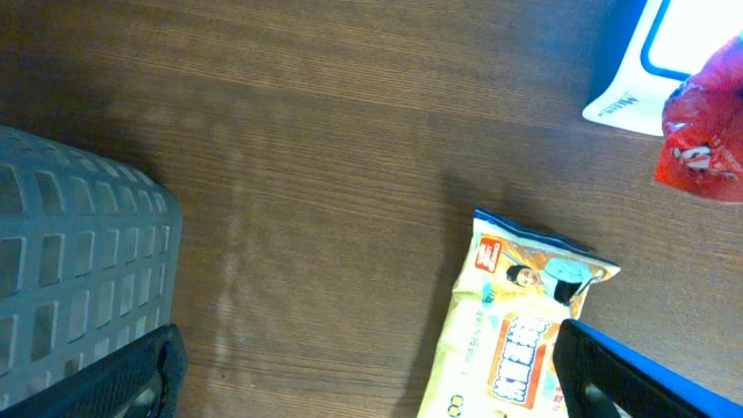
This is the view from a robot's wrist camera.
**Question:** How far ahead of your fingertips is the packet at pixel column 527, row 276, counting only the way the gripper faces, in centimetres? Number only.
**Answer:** 18

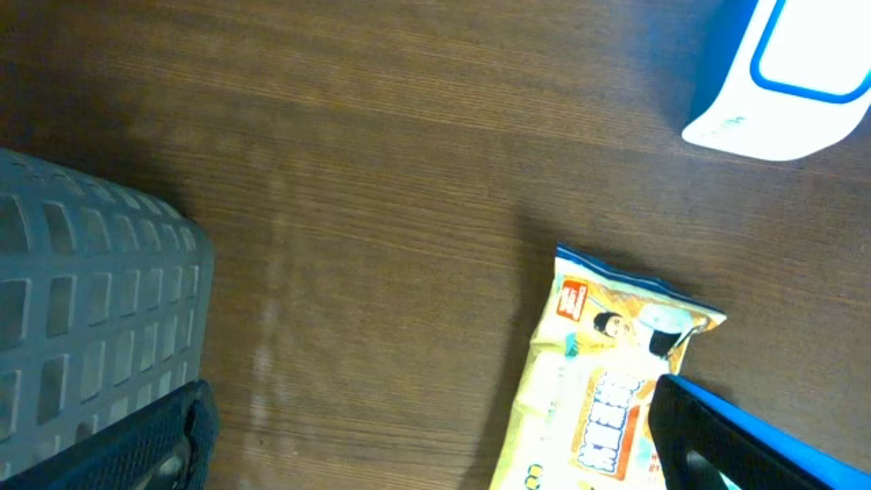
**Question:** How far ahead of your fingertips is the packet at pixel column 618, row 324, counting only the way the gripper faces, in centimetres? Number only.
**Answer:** 18

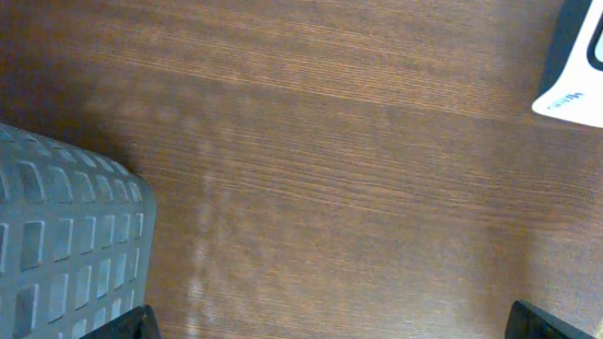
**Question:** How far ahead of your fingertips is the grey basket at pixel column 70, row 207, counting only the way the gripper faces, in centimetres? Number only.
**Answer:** 11

